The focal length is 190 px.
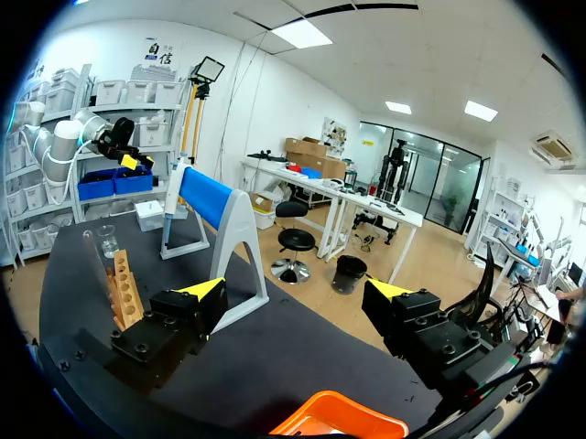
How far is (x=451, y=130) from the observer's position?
3.39 m

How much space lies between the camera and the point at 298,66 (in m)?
2.82

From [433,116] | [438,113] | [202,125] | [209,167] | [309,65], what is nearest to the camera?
[202,125]

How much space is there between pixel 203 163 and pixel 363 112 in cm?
502.1

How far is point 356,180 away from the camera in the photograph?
18.902ft

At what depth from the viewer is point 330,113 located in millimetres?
4153

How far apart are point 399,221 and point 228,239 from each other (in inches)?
57.69

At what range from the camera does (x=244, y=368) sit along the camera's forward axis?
9.64 inches

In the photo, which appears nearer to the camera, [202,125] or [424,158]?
[202,125]

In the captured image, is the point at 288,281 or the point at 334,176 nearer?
the point at 288,281

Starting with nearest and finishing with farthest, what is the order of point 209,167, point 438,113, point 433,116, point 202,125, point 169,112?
point 169,112
point 202,125
point 209,167
point 438,113
point 433,116

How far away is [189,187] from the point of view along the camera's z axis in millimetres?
359

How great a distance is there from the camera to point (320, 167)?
3175mm

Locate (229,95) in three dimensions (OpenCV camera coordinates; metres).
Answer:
(-0.958, -1.682, 2.253)

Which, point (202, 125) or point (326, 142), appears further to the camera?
point (326, 142)

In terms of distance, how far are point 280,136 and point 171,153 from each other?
6.558 feet

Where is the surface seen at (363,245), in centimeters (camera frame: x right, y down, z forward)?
(91.1, 43.7, 252.4)

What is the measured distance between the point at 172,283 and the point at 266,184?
309.4 cm

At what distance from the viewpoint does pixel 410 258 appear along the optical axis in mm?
2338

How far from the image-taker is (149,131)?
125.6 centimetres

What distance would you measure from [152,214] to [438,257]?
348.0 centimetres

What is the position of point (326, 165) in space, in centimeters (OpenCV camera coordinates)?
(51.1, -82.4, 323.3)

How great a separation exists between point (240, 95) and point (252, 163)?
3.659 feet
